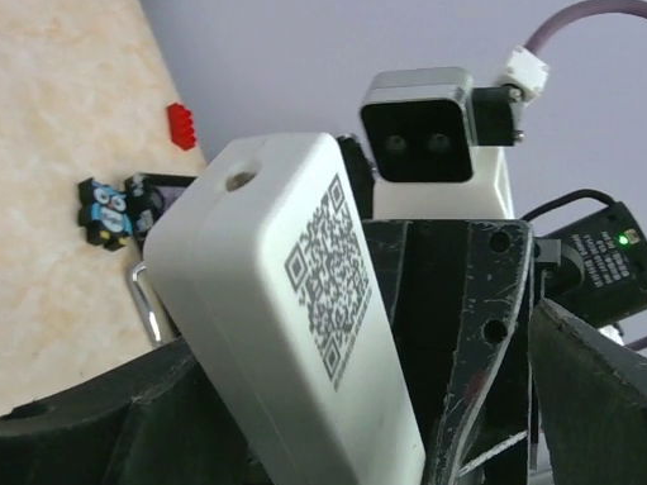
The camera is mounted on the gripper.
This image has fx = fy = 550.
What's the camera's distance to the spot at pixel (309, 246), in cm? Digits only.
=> 8.4
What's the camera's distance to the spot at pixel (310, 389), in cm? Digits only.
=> 8.8
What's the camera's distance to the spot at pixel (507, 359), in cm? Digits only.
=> 18.5
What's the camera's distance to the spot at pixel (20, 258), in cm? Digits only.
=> 50.5
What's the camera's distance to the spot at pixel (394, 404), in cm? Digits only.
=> 12.4
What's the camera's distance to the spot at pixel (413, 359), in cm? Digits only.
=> 18.5
